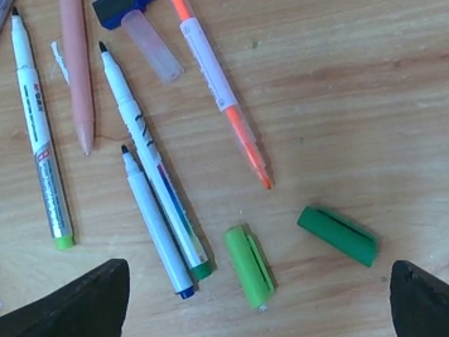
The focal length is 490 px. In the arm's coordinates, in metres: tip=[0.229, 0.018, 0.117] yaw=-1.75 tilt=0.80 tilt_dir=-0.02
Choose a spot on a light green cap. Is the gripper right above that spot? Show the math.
Light green cap: at (256, 279)
Going straight down, the gripper lands at: (283, 228)
Error right in the image ~ -0.013 m
Error up in the image ~ -0.026 m
Image right, in the arm's axes = (cos(yaw), sin(yaw)) = (cos(-1.75), sin(-1.75)) = (-0.178, -0.984)
Image up, in the arm's axes = (-sin(yaw), cos(yaw)) = (0.984, -0.178)
Move = error right * image right + error up * image up = -0.013 * (-0.178, -0.984) + (-0.026) * (0.984, -0.178) = (-0.023, 0.017) m
Goal = tip + move = (0.229, 0.018) + (-0.023, 0.017) = (0.206, 0.035) m
Length of the move = sqrt((-0.023)**2 + 0.017**2) = 0.029 m
Lined up (within 0.02 m)? 0.029 >= 0.02, so no
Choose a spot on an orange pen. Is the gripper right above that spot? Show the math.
Orange pen: at (192, 29)
Going straight down, the gripper lands at: (283, 228)
Error right in the image ~ -0.044 m
Error up in the image ~ 0.100 m
Image right, in the arm's axes = (cos(yaw), sin(yaw)) = (cos(-1.75), sin(-1.75)) = (-0.178, -0.984)
Image up, in the arm's axes = (-sin(yaw), cos(yaw)) = (0.984, -0.178)
Move = error right * image right + error up * image up = -0.044 * (-0.178, -0.984) + 0.100 * (0.984, -0.178) = (0.106, 0.025) m
Goal = tip + move = (0.229, 0.018) + (0.106, 0.025) = (0.335, 0.043) m
Length of the move = sqrt(0.106**2 + 0.025**2) = 0.109 m
Lined up (within 0.02 m)? 0.109 >= 0.02, so no
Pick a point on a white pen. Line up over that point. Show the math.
White pen: at (163, 241)
Going straight down, the gripper lands at: (283, 228)
Error right in the image ~ -0.062 m
Error up in the image ~ -0.007 m
Image right, in the arm's axes = (cos(yaw), sin(yaw)) = (cos(-1.75), sin(-1.75)) = (-0.178, -0.984)
Image up, in the arm's axes = (-sin(yaw), cos(yaw)) = (0.984, -0.178)
Move = error right * image right + error up * image up = -0.062 * (-0.178, -0.984) + (-0.007) * (0.984, -0.178) = (0.004, 0.062) m
Goal = tip + move = (0.229, 0.018) + (0.004, 0.062) = (0.233, 0.080) m
Length of the move = sqrt(0.004**2 + 0.062**2) = 0.062 m
Already lined up (within 0.02 m)? 0.062 >= 0.02, so no
